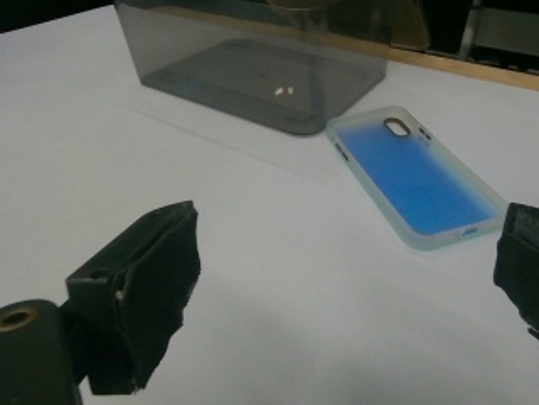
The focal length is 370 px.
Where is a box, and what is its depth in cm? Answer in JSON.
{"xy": [273, 63], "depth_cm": 27.2}
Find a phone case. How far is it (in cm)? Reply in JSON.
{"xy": [442, 208], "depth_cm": 23.7}
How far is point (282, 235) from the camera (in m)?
0.221
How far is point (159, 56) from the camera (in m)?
0.340
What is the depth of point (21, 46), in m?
0.481
